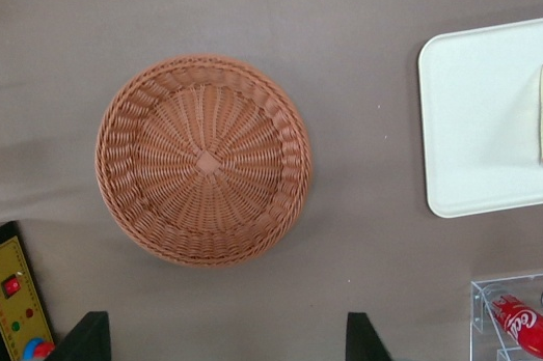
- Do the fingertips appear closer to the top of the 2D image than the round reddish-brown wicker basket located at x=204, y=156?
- No.
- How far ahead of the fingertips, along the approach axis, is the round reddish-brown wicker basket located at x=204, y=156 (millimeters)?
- Approximately 432 mm.
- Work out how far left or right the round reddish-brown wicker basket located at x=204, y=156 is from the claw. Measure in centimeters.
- Looks like 6.8 cm to the left.
